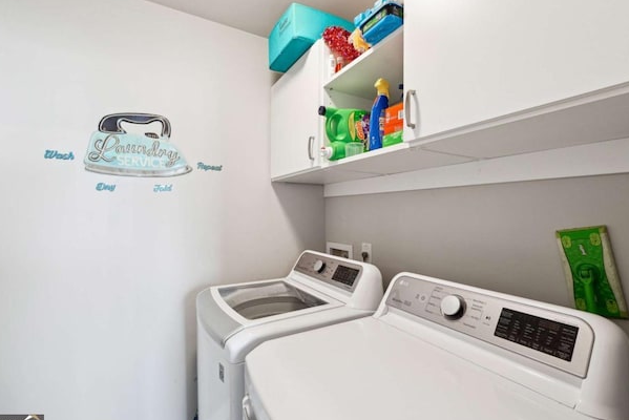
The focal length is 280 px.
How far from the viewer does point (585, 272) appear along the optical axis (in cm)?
84

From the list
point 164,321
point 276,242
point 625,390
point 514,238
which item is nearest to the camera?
point 625,390

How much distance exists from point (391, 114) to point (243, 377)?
103cm

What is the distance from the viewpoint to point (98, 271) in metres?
1.37

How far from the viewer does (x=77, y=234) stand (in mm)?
1331

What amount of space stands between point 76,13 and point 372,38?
55.2 inches

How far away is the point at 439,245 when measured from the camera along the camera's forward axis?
4.17 ft

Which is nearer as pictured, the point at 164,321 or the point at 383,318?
the point at 383,318

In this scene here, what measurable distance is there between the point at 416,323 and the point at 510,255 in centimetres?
43

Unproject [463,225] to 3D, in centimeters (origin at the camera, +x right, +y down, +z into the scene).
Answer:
(62, 6, 118)

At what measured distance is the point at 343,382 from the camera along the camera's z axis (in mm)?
681

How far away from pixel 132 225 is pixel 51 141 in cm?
50

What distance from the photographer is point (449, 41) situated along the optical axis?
763mm

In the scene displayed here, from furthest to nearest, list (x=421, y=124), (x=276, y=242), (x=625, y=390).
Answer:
(x=276, y=242) → (x=421, y=124) → (x=625, y=390)

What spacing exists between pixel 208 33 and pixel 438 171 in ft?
4.93

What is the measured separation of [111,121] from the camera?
1405 mm

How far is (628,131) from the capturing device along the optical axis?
73cm

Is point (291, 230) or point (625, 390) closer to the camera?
point (625, 390)

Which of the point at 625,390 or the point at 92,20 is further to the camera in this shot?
the point at 92,20

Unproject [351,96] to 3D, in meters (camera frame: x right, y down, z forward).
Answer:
(0.19, -0.57, 1.44)

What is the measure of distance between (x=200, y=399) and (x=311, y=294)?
0.68 meters

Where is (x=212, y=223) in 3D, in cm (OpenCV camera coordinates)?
(-59, 8, 166)

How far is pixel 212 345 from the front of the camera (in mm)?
1051
